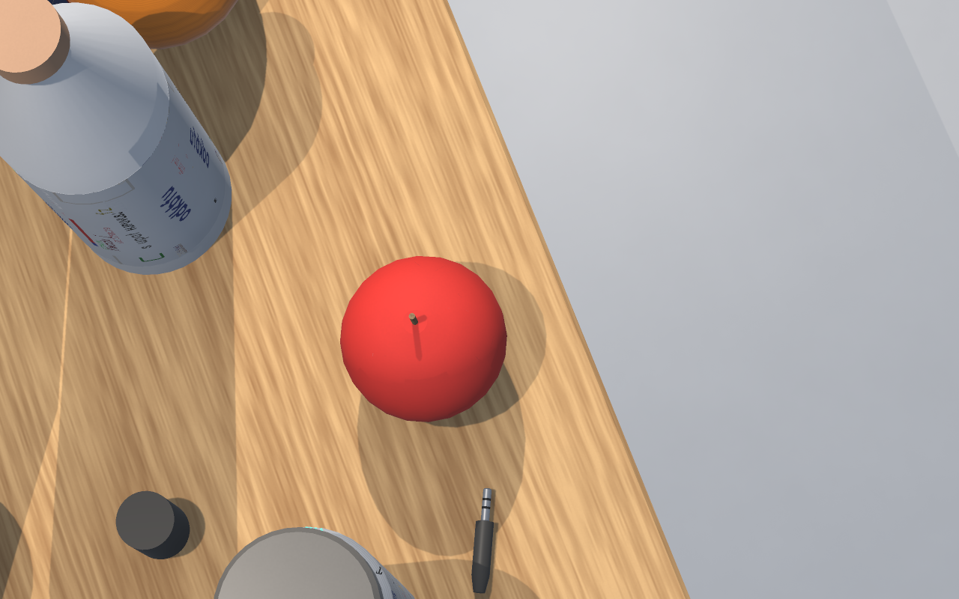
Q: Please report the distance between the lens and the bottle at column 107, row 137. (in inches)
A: 35.0 inches
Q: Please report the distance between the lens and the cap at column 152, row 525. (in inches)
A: 38.7 inches
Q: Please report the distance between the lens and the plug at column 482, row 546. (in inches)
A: 39.1 inches
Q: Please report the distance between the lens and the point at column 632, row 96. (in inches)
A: 75.8 inches
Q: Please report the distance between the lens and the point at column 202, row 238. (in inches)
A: 40.4 inches
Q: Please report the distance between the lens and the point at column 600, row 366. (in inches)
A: 73.9 inches
